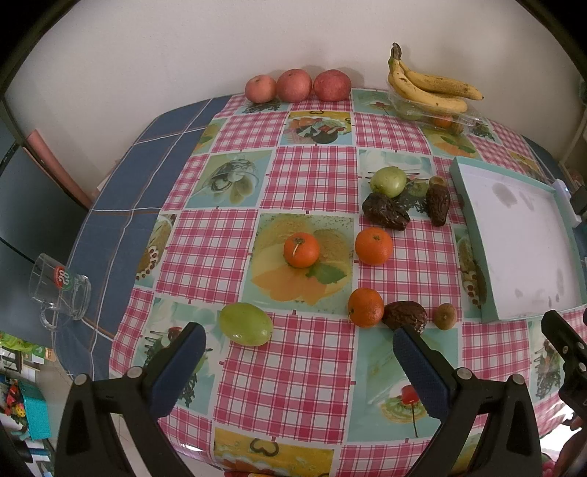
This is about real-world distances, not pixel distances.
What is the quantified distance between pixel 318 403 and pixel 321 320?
0.081m

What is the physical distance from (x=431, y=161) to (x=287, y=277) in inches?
10.87

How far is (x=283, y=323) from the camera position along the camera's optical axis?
216mm

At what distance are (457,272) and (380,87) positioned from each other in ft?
1.487

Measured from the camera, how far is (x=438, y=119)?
0.993ft

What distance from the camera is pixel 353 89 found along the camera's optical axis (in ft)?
1.312

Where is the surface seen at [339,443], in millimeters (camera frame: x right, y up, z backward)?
(38, -169, -151)

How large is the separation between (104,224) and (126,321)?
0.758 feet

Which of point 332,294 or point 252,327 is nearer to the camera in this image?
point 252,327

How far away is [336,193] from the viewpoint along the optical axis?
27.5cm

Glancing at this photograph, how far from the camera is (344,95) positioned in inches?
14.29

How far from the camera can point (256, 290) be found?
234 millimetres

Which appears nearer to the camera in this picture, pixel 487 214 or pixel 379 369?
pixel 379 369

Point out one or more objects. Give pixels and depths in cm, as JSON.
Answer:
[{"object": "tablecloth", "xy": [312, 176], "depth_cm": 29.2}]

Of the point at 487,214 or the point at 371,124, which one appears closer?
the point at 487,214

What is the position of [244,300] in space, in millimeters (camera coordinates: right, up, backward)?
(-55, -45, -231)

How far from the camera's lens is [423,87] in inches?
10.96

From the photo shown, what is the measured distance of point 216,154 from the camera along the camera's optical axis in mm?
341
